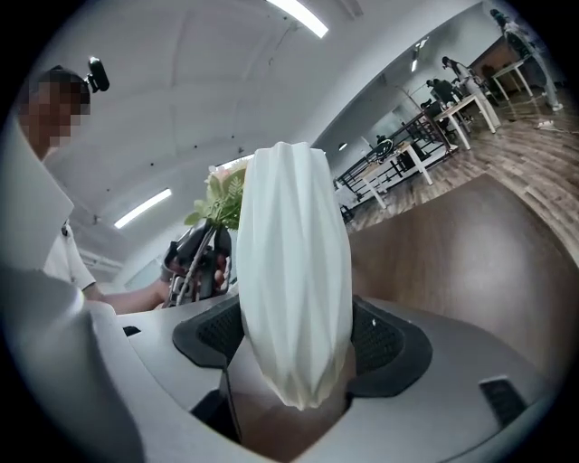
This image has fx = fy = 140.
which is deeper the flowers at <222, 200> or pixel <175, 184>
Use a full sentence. Comparing the flowers at <222, 200> with pixel <175, 184>, the object at greater depth is pixel <175, 184>.
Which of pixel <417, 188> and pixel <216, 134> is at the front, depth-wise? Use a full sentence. Between pixel <216, 134> and pixel <417, 188>, the nearer to the camera turns out to be pixel <417, 188>.
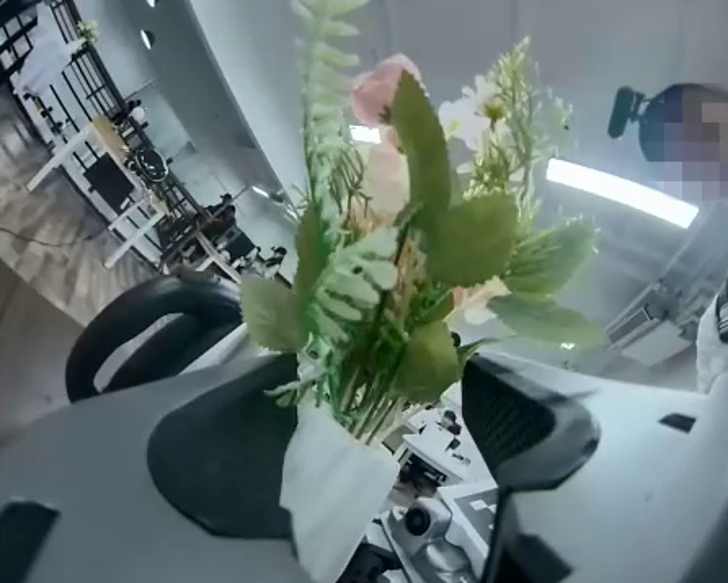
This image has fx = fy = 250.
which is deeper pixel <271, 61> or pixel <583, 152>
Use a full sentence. Comparing pixel <271, 61> with pixel <583, 152>, the object at greater depth is pixel <271, 61>.
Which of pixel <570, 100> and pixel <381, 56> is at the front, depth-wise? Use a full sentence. Between pixel <381, 56> and pixel <570, 100>, the nearer to the camera turns out to be pixel <570, 100>.
